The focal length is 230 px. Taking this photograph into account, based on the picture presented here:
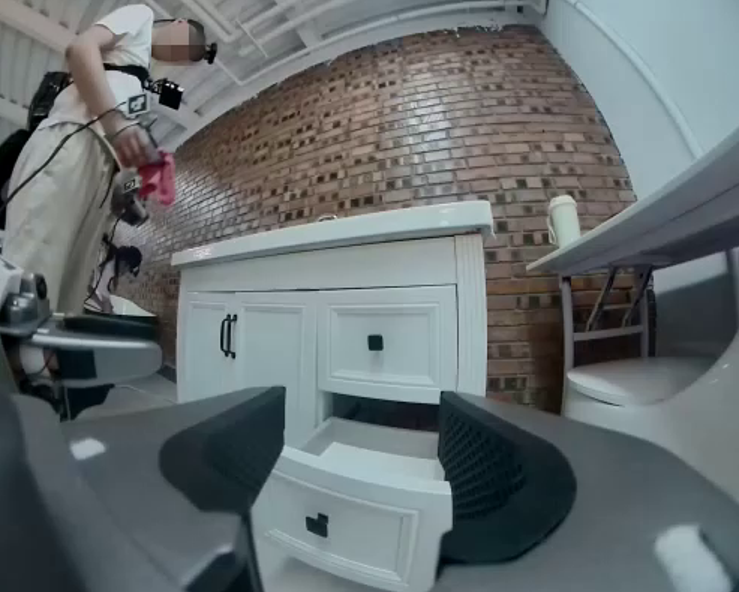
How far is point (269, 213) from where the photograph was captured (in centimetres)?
116.6

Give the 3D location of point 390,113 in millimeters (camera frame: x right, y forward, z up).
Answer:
(118, 938, 919)

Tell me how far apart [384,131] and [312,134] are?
0.456 meters

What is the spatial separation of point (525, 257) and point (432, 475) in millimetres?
751

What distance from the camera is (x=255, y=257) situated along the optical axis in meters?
0.555

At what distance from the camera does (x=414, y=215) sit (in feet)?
1.271

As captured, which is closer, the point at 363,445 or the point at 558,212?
the point at 363,445

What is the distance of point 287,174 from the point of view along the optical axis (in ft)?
3.749

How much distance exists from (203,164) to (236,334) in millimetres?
1961

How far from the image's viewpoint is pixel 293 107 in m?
1.187

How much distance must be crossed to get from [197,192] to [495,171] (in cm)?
214.4

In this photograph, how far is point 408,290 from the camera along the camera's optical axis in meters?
0.418

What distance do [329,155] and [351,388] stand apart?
3.699 feet

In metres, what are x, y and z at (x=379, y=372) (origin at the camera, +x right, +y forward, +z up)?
(0.021, 0.430, -0.149)

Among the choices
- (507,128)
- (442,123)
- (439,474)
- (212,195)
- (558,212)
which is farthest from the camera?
(212,195)

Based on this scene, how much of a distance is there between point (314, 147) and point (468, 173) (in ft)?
2.748

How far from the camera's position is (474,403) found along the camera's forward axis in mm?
84

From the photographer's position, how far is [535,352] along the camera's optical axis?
0.707m

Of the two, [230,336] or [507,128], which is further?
[507,128]

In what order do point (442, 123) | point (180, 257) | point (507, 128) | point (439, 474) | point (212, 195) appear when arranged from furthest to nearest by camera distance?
point (212, 195), point (442, 123), point (507, 128), point (180, 257), point (439, 474)

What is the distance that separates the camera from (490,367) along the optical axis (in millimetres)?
762

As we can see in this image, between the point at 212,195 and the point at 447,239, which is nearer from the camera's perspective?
the point at 447,239

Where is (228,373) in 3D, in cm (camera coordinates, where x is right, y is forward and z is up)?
(-40.3, 57.0, -23.1)
